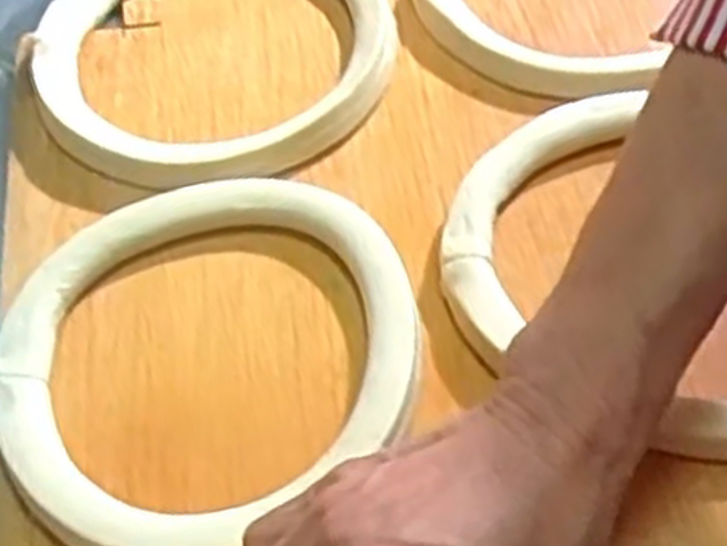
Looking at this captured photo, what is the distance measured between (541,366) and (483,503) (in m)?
0.05

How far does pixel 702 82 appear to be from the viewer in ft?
1.10

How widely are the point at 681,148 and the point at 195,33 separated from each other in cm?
32.0

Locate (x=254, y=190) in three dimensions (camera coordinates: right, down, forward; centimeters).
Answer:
(-4.8, -3.6, 48.8)

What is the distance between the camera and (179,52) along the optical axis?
0.57 meters

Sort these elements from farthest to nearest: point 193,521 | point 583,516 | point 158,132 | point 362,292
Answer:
1. point 158,132
2. point 362,292
3. point 193,521
4. point 583,516

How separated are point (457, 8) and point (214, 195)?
0.17 metres

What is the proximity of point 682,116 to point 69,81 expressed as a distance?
1.056ft

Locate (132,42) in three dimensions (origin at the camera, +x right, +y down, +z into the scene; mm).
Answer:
(-121, -121, 577)

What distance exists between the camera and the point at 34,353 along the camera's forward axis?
0.45 meters

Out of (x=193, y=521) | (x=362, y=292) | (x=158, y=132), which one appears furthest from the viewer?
(x=158, y=132)

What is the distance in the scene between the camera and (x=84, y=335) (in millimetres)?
472

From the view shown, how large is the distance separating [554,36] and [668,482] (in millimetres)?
255

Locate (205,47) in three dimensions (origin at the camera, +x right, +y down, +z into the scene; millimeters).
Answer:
(-82, -117, 572)

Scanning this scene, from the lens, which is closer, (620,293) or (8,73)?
(620,293)

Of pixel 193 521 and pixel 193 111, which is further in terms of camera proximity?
pixel 193 111

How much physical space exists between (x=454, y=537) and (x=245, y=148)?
248mm

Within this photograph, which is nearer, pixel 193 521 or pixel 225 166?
pixel 193 521

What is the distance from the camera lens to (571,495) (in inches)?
12.50

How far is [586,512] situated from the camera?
1.041ft

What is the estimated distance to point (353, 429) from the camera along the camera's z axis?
414mm

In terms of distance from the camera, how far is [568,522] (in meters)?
0.32

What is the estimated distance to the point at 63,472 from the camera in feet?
1.36
